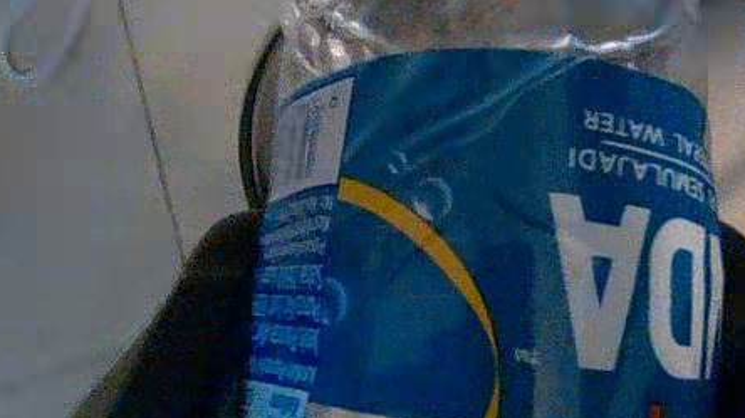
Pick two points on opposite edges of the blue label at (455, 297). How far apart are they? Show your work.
Real size ≈ 4.6 cm
Endpoints: (257, 280), (719, 320)
Apparent size = √((719 − 257)² + (320 − 280)²) = 464 px
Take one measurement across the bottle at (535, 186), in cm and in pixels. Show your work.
Real size ≈ 4.6 cm
Endpoints: (270, 186), (712, 186)
Apparent size = 712 − 270 = 442 px
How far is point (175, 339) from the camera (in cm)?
6.4
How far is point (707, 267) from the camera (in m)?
0.064
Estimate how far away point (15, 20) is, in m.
0.671
